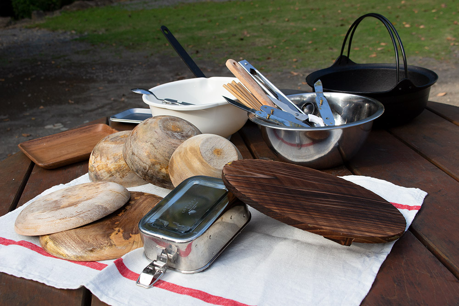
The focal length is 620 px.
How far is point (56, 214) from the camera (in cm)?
84.6
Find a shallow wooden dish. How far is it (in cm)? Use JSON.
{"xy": [103, 233], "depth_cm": 84.5}
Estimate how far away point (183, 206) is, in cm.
81.5
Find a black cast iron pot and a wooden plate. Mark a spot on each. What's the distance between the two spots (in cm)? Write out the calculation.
Black cast iron pot: at (380, 80), depth: about 131.5 cm
Wooden plate: at (314, 202), depth: about 80.2 cm
Gap across the image: about 30.5 cm
Depth gap = 131.5 - 80.2 = 51.3 cm
Distance = sqrt(gap across the image^2 + depth gap^2) = sqrt(30.5^2 + 51.3^2) = 59.7 cm
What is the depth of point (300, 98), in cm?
116.0
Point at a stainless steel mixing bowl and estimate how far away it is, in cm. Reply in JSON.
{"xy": [327, 136], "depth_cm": 98.6}
